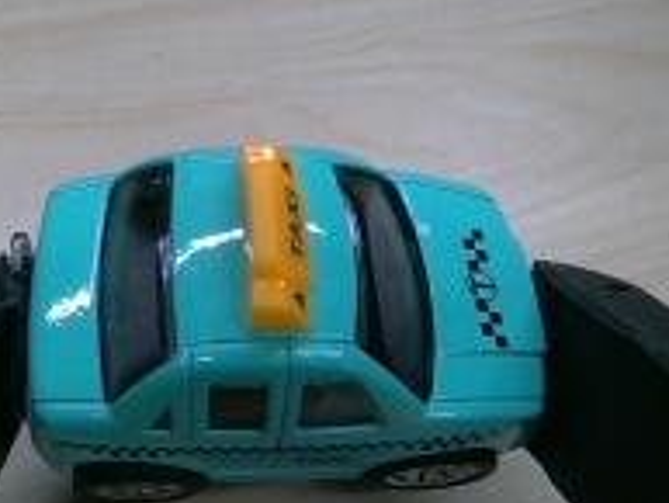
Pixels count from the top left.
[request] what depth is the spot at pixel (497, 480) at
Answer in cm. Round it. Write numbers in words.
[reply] Twelve centimetres.
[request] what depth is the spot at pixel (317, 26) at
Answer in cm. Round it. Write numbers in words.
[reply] Seventeen centimetres.
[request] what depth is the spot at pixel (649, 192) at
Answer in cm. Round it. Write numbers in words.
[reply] Sixteen centimetres.
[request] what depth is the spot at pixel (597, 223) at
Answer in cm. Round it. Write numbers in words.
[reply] Fifteen centimetres.
